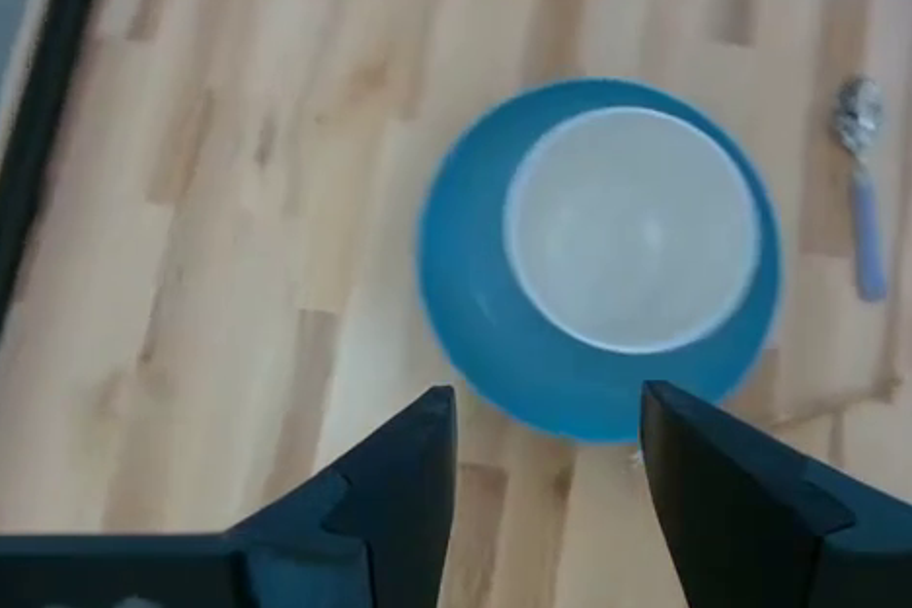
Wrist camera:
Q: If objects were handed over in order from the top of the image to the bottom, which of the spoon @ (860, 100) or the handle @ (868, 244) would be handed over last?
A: The handle.
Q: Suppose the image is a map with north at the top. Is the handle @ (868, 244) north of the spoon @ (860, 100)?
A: No.
